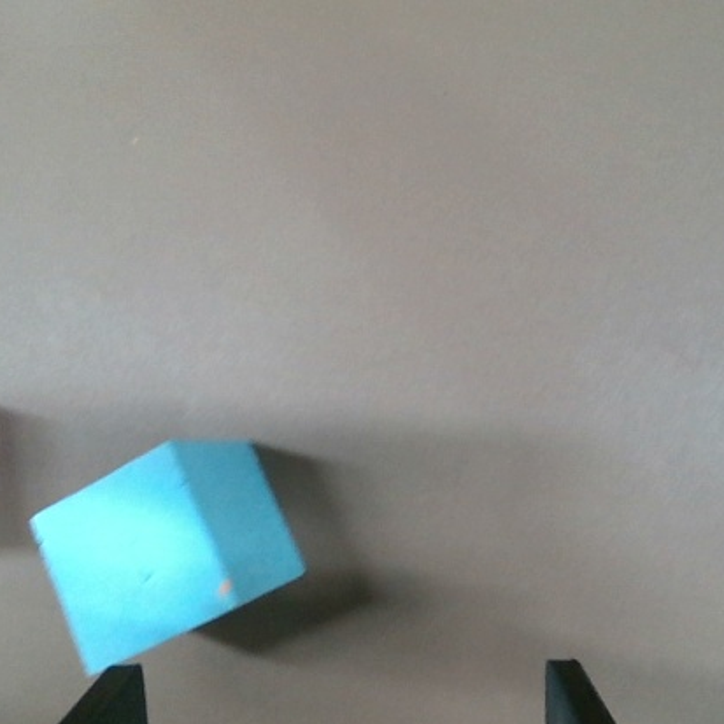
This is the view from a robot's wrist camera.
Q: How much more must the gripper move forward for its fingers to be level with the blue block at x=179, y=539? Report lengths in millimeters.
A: 58 mm
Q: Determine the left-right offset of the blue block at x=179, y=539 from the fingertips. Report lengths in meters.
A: left 0.057 m
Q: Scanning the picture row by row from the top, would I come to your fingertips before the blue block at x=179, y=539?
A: no
